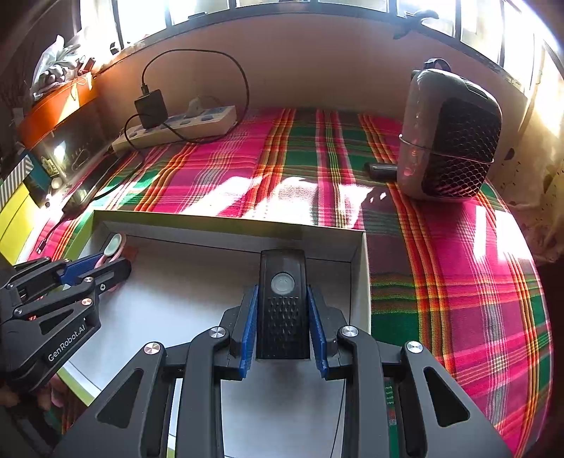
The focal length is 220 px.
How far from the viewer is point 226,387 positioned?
10.1cm

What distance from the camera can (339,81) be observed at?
30.5 cm

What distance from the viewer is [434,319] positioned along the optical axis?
0.116 m

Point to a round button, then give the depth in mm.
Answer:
(283, 284), 116 mm

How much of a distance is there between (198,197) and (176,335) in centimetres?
13.5

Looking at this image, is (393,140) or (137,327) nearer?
(137,327)

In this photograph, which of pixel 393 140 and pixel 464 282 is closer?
pixel 464 282

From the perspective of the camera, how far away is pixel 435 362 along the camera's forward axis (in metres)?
0.052

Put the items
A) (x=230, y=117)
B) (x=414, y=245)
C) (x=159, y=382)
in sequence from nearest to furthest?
(x=159, y=382) → (x=414, y=245) → (x=230, y=117)

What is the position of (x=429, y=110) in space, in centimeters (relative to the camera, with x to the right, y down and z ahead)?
(11.6, -9.8, 11.8)

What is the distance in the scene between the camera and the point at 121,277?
0.138 m

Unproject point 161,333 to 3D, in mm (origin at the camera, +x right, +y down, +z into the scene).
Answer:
(-81, 66, 121)

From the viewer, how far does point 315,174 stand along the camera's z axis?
21.9 centimetres

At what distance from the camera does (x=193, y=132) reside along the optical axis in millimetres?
290

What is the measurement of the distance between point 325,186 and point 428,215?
0.356 feet

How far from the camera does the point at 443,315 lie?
11.7cm

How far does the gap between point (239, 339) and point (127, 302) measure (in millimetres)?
125

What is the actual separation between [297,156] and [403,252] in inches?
6.30
